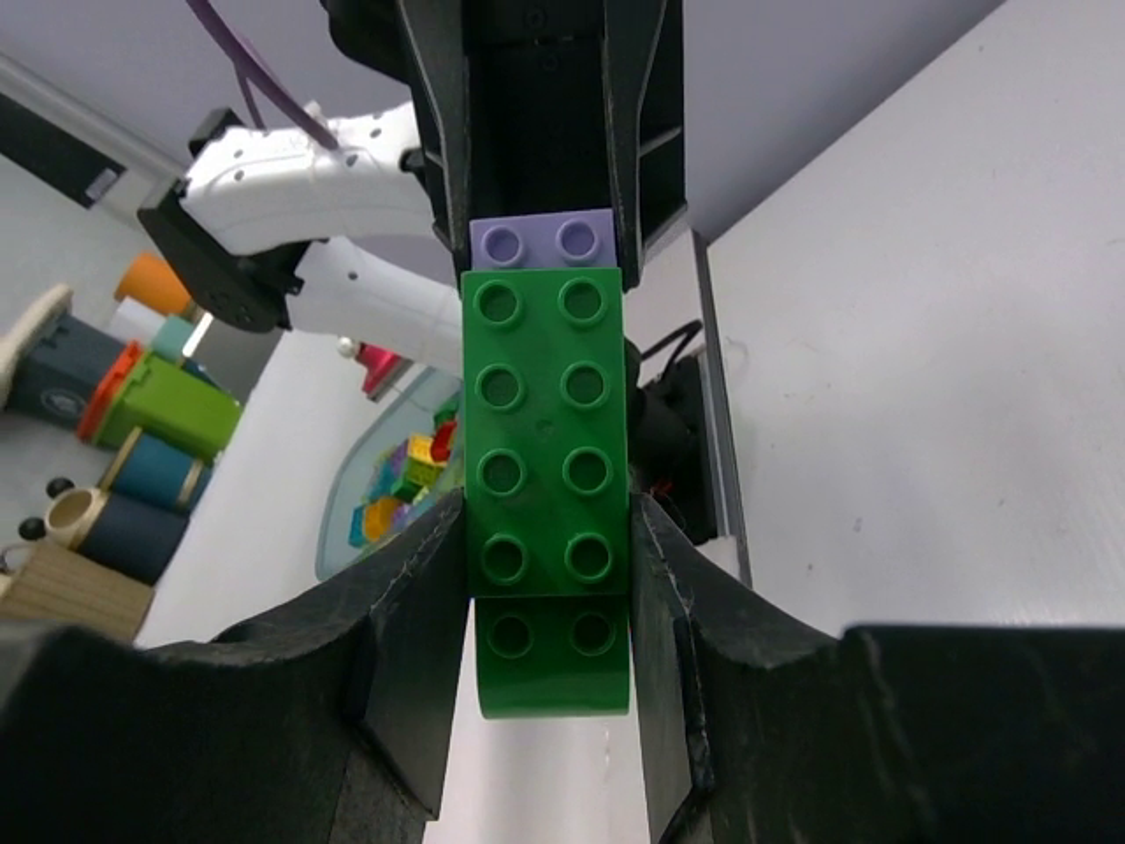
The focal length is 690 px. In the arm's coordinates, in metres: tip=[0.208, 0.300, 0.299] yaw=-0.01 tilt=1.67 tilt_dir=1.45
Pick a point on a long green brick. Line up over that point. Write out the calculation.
Long green brick: pixel (547, 449)
Spot straight below the gripper: (1088, 819)
Error right in the image ≈ 0.019 m (measured in the arm's xy plane; from this camera angle, the point appears left of the landing spot)
Error up in the image ≈ -0.009 m (measured in the arm's xy plane; from this camera angle, the point appears above the landing spot)
Image right, in the arm's axes = (cos(yaw), sin(yaw)) = (cos(-0.01), sin(-0.01)) = (1.000, -0.010)
Image up, in the arm's axes = (-sin(yaw), cos(yaw)) = (0.010, 1.000)
Move = error right × image right + error up × image up = 0.019 × (1.000, -0.010) + (-0.009) × (0.010, 1.000) = (0.019, -0.009) m
New position = tip + move = (0.208, 0.300) + (0.019, -0.009) = (0.227, 0.291) m
Length of the move = √(0.019² + (-0.009)²) = 0.021 m
Already lined up (within 0.02 m)? 0.021 ≥ 0.02, so no
